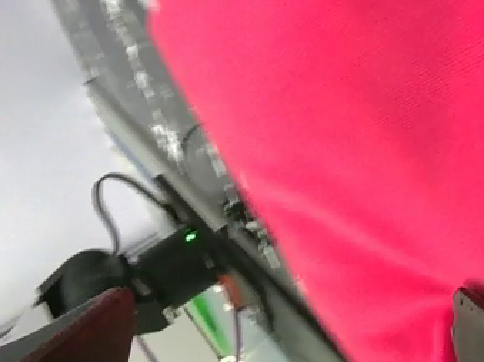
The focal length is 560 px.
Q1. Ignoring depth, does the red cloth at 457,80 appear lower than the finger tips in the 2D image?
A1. no

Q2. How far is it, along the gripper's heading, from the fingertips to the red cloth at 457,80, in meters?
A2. ~0.006 meters

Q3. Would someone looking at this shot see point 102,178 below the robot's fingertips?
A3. no

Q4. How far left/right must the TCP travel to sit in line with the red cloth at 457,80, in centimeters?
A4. 3.2 centimeters right

